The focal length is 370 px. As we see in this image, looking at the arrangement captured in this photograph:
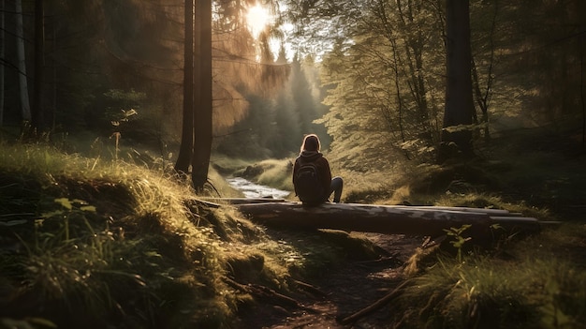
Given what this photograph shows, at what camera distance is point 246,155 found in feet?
171

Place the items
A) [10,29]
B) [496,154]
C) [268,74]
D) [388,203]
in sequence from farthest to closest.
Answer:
1. [10,29]
2. [496,154]
3. [268,74]
4. [388,203]

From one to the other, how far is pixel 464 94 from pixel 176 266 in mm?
9288

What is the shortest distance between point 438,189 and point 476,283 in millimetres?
7004

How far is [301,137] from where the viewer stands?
219 feet

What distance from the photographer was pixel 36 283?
8.14 feet

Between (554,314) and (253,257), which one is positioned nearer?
(554,314)

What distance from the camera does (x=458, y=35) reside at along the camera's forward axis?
1022 cm

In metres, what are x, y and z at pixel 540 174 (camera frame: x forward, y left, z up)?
(10.20, -6.91, -0.29)

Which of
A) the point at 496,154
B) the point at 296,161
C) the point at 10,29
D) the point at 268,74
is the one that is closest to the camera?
the point at 296,161

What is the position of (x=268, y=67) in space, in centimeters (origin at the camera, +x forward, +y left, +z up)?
(1181, 80, 315)

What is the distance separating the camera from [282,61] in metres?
12.9

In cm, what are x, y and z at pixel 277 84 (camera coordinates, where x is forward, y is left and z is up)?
(1219, 52, 265)

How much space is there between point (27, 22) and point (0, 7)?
7.17 meters

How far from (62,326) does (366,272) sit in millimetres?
4449

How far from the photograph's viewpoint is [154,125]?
17.3m

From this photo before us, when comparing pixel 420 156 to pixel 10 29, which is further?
pixel 10 29

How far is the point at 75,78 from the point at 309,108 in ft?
181

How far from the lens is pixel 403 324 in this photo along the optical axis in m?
3.54

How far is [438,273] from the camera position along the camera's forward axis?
147 inches

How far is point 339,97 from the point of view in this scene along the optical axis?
15.0 meters

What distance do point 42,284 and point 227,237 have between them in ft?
9.73

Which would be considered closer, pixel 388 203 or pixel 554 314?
pixel 554 314
